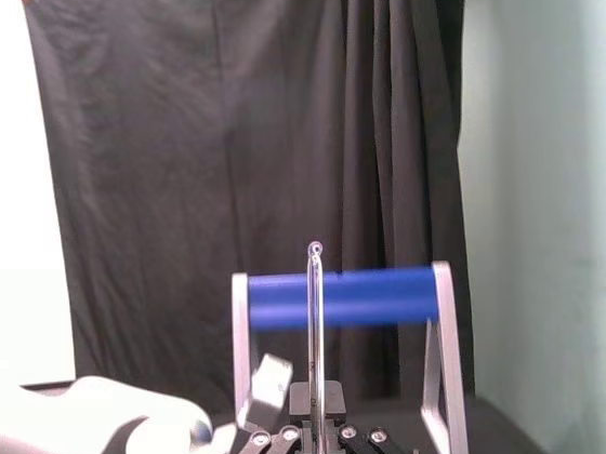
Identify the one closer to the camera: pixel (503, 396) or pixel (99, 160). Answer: Pixel (503, 396)
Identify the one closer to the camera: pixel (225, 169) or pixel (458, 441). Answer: Pixel (458, 441)
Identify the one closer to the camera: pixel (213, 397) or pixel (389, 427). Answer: Pixel (389, 427)
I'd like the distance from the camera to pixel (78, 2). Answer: 141 cm
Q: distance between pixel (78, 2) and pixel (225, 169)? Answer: 78 cm
